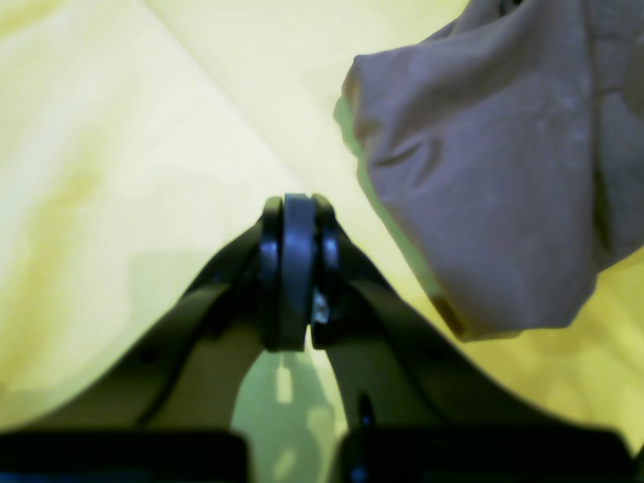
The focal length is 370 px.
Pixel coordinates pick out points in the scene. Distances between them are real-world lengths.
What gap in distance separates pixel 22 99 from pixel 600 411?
332mm

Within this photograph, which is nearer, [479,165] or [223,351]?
[223,351]

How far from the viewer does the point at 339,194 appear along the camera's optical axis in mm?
197

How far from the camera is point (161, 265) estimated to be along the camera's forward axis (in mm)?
168

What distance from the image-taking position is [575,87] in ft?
0.573

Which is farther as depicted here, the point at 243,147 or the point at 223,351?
the point at 243,147

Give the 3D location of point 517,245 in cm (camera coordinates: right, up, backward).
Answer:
(8.4, -0.2, -16.5)

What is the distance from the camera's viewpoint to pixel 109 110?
0.596 feet

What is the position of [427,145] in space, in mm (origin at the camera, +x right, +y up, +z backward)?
(49, 45, -176)

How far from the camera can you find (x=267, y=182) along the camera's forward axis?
0.622 feet

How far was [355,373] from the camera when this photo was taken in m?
0.086

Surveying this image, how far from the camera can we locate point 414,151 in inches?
7.00

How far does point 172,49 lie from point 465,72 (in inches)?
6.09

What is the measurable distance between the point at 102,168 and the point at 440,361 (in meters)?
0.179

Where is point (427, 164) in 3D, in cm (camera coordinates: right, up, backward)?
(4.9, 3.6, -17.5)

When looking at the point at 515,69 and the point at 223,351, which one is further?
the point at 515,69

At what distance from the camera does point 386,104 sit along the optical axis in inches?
6.67

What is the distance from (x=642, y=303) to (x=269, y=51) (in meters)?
0.256

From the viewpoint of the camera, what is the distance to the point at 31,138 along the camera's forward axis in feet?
0.552

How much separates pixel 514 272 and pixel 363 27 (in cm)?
17.4

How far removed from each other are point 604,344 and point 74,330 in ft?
0.867
